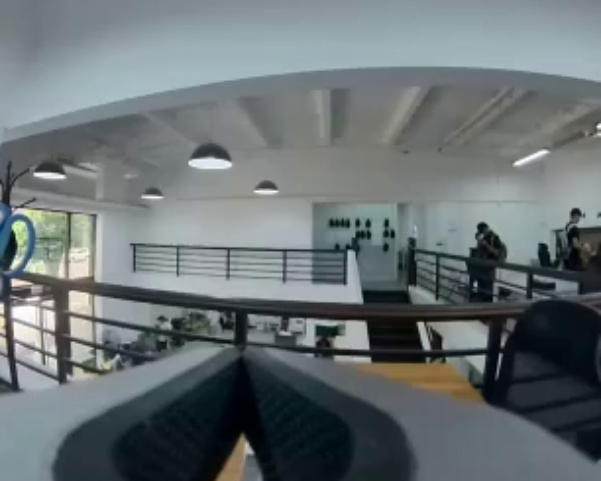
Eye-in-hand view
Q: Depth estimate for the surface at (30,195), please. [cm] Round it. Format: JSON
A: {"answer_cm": 376}
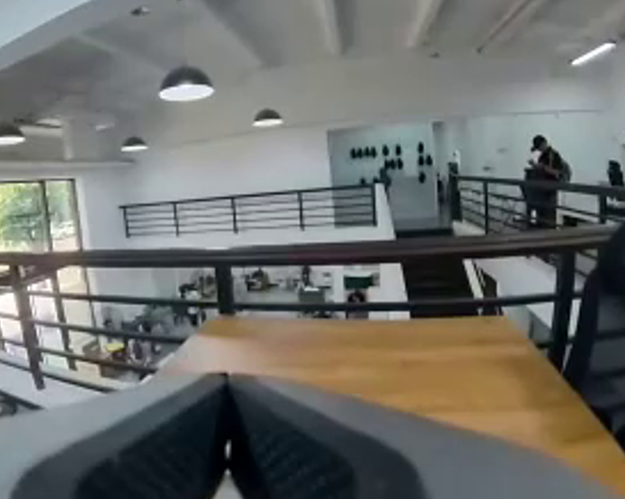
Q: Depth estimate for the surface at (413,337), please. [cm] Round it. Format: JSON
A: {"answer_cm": 104}
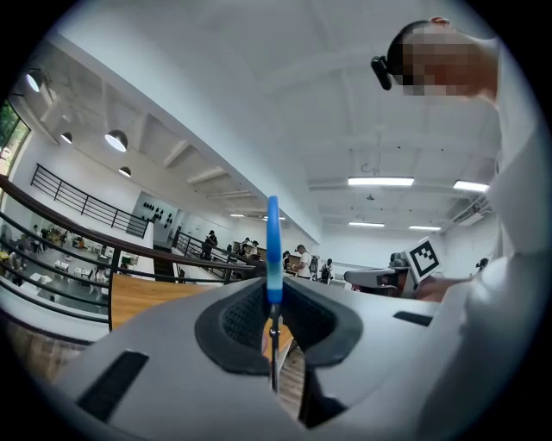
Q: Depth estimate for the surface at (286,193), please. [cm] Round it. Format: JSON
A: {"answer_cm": 296}
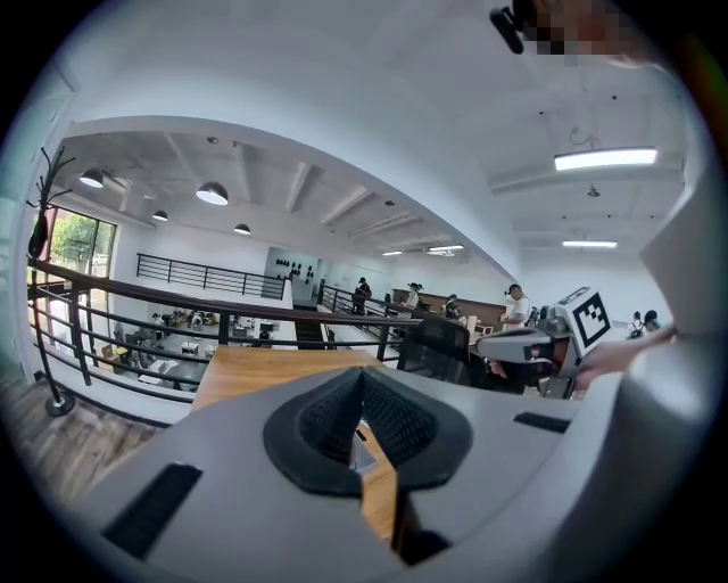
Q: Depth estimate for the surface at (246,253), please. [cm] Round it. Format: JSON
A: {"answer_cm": 523}
